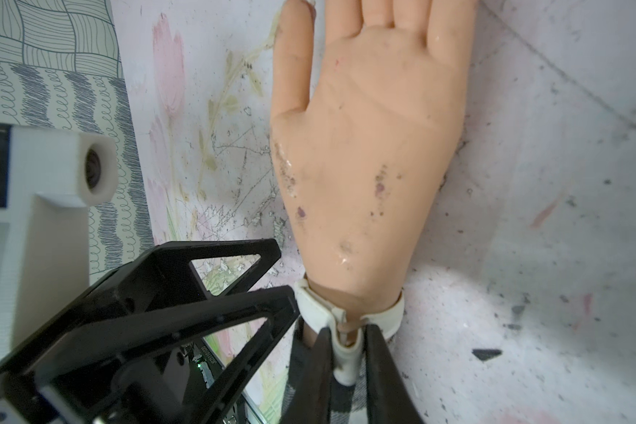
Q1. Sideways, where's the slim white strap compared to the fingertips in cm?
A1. 1.0 to the left

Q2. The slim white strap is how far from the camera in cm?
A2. 9.6

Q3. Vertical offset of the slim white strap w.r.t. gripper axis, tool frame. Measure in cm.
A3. 0.8 up

